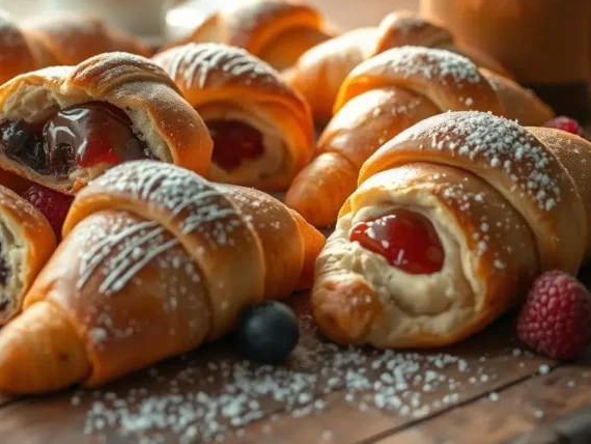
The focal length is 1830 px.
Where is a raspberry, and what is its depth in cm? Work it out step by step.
Location: (559, 316)
Edge pixels: (550, 271), (566, 359)
Size in pixels = √((566 − 550)² + (359 − 271)²) = 89 px
True size ≈ 2.7 cm
Distance = focal length × true size ÷ size in pixels = 1830 × 2.7 ÷ 89 = 55.5 cm
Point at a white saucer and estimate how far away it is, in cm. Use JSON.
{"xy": [176, 19], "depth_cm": 83.8}
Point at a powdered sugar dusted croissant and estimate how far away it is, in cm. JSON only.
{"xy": [147, 277], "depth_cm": 53.9}
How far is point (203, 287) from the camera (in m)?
0.55
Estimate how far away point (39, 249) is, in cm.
57.3
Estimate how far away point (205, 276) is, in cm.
54.7
